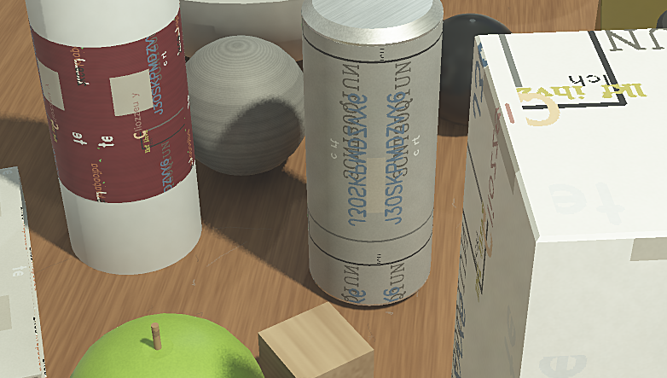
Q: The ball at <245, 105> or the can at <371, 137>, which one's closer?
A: the can
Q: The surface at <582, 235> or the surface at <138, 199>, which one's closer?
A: the surface at <582, 235>
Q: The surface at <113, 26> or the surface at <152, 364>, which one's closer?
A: the surface at <152, 364>
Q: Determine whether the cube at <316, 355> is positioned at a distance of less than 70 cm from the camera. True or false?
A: true
